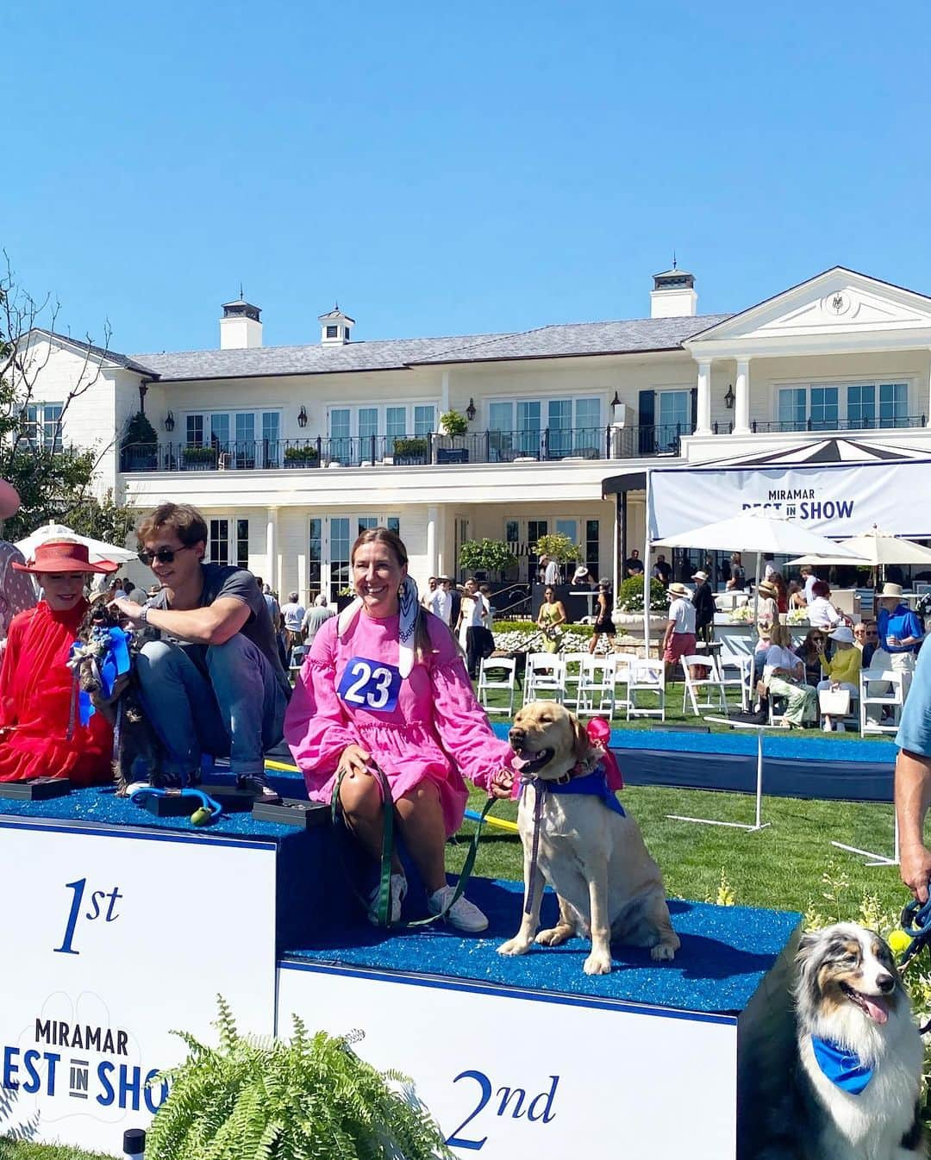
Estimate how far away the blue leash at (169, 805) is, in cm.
377.0
